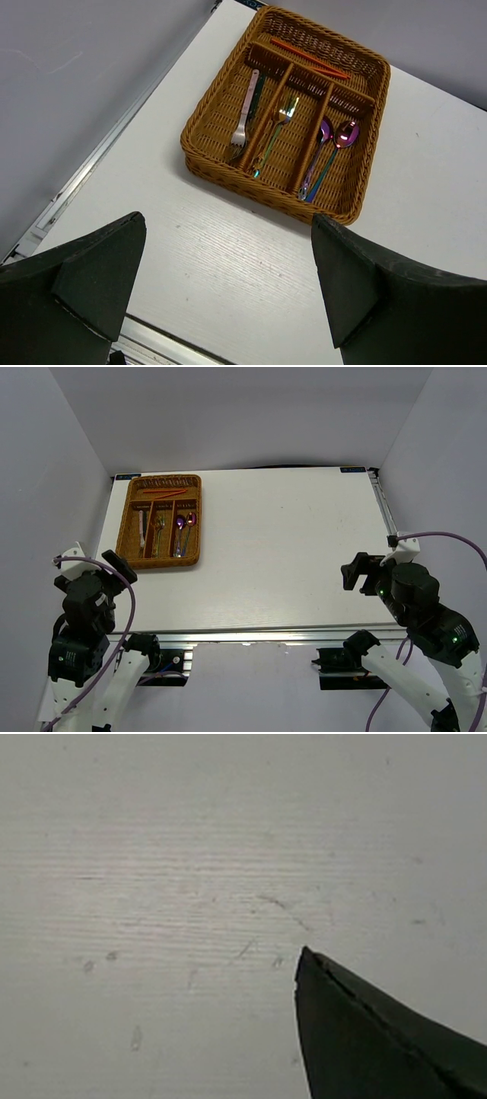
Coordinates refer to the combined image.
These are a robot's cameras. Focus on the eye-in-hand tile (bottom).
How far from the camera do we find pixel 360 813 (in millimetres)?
445

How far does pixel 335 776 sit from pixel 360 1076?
1.175 ft

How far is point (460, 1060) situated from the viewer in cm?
9.4

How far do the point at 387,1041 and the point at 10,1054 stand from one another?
0.36 meters

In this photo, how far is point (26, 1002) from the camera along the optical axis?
421 millimetres

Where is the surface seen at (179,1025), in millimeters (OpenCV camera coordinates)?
(-38, 63, 418)

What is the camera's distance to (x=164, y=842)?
44.2cm

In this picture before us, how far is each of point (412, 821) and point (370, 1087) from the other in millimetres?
354

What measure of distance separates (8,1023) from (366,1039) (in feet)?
1.15

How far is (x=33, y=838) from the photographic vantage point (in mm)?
444

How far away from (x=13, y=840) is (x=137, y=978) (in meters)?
0.12

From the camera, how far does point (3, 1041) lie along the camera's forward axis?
416 millimetres

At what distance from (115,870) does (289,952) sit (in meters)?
0.12

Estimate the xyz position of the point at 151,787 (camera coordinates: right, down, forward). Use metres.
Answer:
(-0.059, -0.083, 0.451)

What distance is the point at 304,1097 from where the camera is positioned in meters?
0.41

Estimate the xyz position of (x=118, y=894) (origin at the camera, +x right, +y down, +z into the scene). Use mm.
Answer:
(-77, -14, 436)

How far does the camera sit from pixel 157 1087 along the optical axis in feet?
1.35

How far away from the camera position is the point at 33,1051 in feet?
1.36
